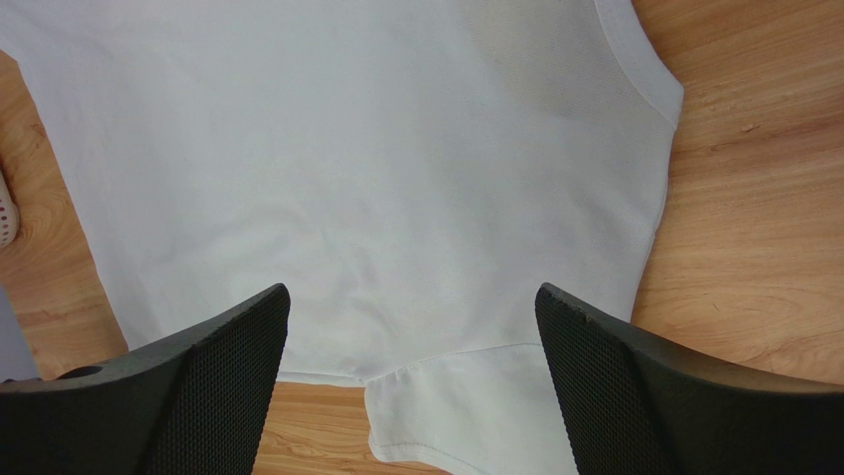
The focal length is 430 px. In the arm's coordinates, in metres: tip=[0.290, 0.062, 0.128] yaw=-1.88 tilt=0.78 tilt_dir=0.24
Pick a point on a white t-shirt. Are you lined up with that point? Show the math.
White t-shirt: at (391, 154)
Going straight down, the gripper lands at: (508, 224)
Offset right in the image ≈ -0.079 m
Offset up in the image ≈ 0.040 m
Image right, in the arm's axes = (cos(yaw), sin(yaw)) = (cos(-1.88), sin(-1.88)) = (-0.304, -0.953)
Image up, in the arm's axes = (-sin(yaw), cos(yaw)) = (0.953, -0.304)
Move = offset right × image right + offset up × image up = -0.079 × (-0.304, -0.953) + 0.040 × (0.953, -0.304) = (0.062, 0.063) m
Goal = tip + move = (0.290, 0.062) + (0.062, 0.063) = (0.352, 0.125) m
Distance to move = √(0.062² + 0.063²) = 0.088 m
Lined up (within 0.02 m)? 0.088 ≥ 0.02, so no
